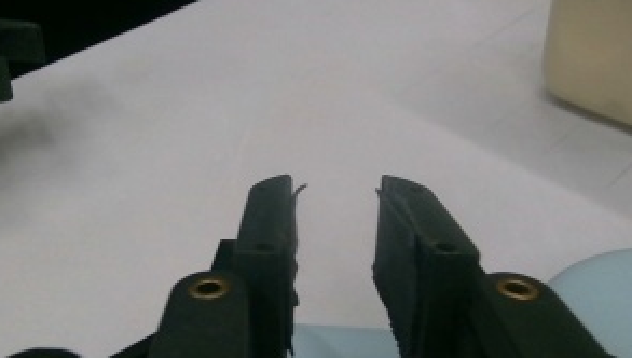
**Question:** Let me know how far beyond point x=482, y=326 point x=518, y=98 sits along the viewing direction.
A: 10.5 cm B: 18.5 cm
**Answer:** B

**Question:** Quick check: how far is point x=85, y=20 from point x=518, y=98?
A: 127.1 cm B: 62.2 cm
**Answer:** B

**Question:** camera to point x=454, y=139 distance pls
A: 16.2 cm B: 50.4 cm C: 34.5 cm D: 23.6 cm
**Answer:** D

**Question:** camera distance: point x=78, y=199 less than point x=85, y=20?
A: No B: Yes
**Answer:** B

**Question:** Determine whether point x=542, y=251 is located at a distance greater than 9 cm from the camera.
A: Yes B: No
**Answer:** A

